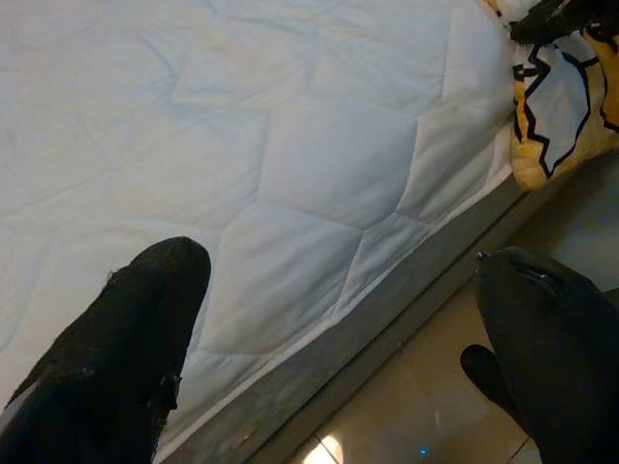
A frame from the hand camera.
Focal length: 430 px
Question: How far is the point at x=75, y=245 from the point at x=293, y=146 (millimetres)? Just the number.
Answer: 177

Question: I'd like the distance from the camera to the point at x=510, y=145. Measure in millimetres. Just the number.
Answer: 397

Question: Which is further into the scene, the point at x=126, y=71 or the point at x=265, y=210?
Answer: point at x=126, y=71

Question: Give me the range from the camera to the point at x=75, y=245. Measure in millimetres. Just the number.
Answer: 307

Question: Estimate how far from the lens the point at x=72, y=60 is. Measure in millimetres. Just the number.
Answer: 397

